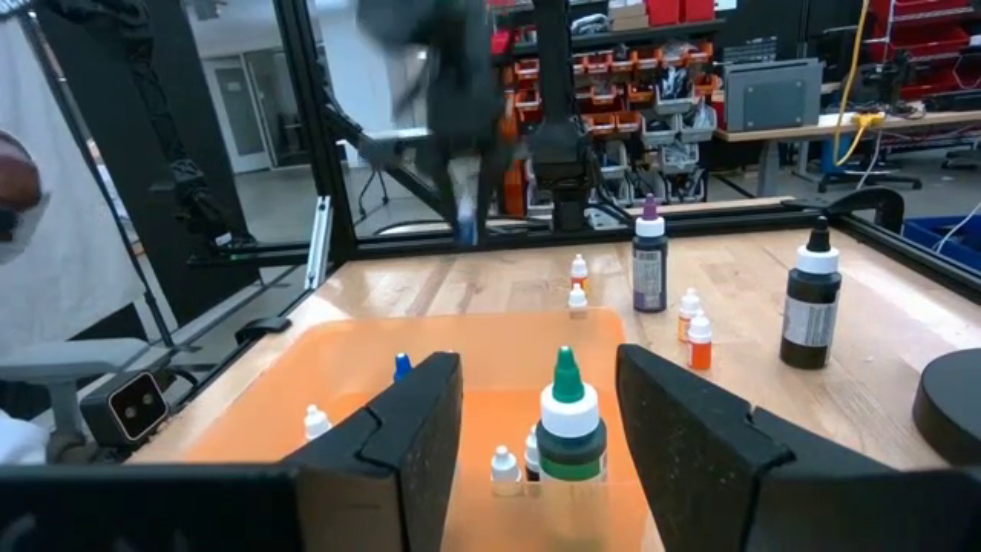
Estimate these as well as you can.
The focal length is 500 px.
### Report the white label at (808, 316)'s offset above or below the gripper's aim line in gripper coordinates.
Go 0.106m down.

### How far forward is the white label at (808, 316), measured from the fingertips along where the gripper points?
Around 0.250m forward.

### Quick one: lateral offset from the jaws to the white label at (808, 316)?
My estimate is 0.233m to the right.

